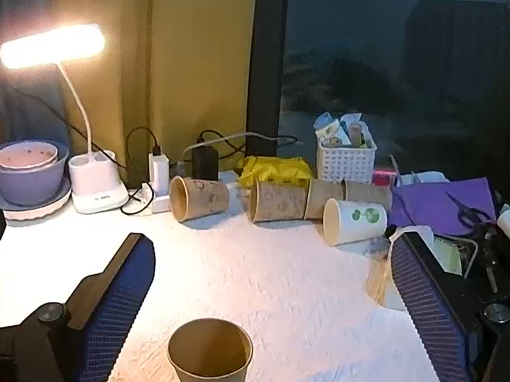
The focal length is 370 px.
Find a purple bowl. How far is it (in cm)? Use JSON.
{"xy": [26, 188], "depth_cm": 51.4}
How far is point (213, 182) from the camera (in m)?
0.62
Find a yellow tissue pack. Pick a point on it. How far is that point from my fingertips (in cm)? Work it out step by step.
Where the fingertips would meet: pixel (276, 238), depth ≈ 12.9 cm
Yellow tissue pack: pixel (259, 169), depth ≈ 66.7 cm
Ahead = object depth - fingertip depth = 66.7 - 12.9 = 53.8 cm
Right of the fingertips ≈ -2.5 cm
Down from the fingertips ≈ 2.4 cm
Distance = √(ahead² + right² + down²) = √(53.8² + (-2.5)² + 2.4²) = 53.9 cm
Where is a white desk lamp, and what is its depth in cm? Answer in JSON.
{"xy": [97, 186], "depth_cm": 61.7}
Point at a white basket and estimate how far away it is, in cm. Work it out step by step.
Position in the image: (337, 163)
Edge pixels: (317, 151), (375, 154)
Size in the image = √((375 - 317)² + (154 - 151)²) = 58 px
Physical size ≈ 10.4 cm
Distance = focal length · physical size / size in the image = 370 · 10.4 / 58 = 66.3 cm
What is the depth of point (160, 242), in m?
0.53
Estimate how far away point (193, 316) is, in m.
0.39
